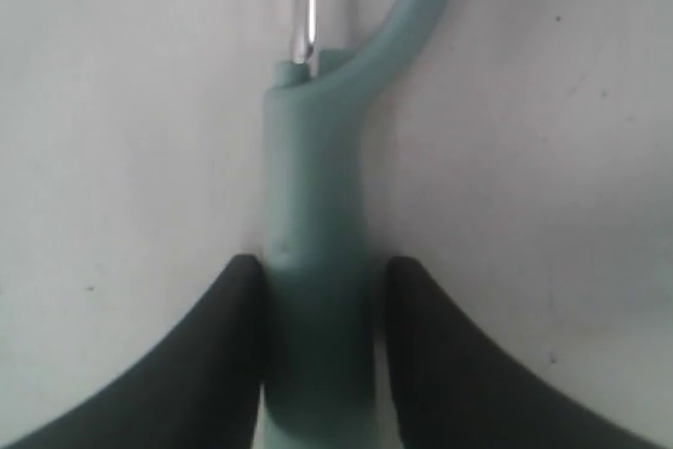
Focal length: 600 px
Find the gripper displacement, left-right and up-down in the camera view, that aligns it with the peeler at (314, 183). Give it in cm.

left by 0.1, then up by 3.0

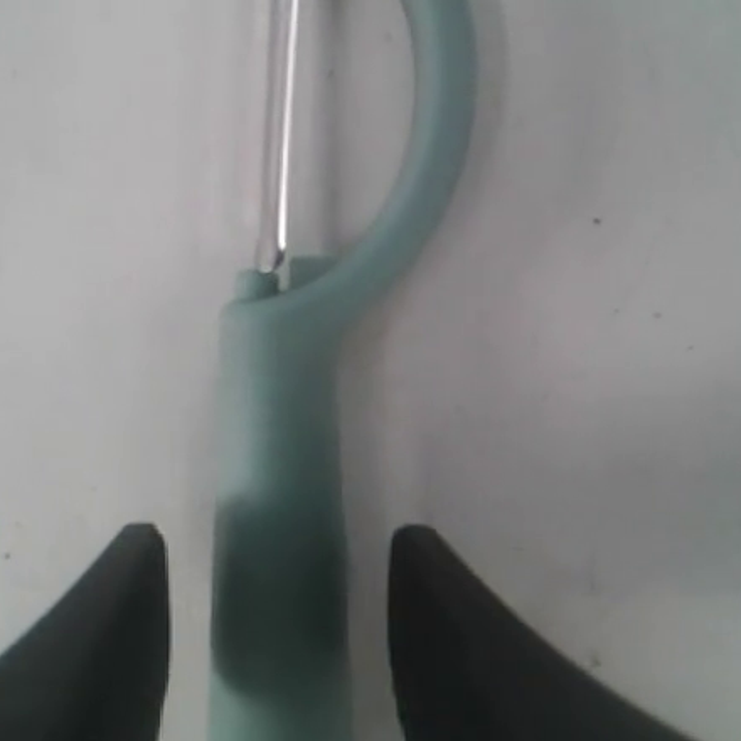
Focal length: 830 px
Find the gripper displacement, left-right and up-down in the camera view, that aligns it with the peeler at (280, 386). Give it in cm.

right by 0.2, then up by 2.8

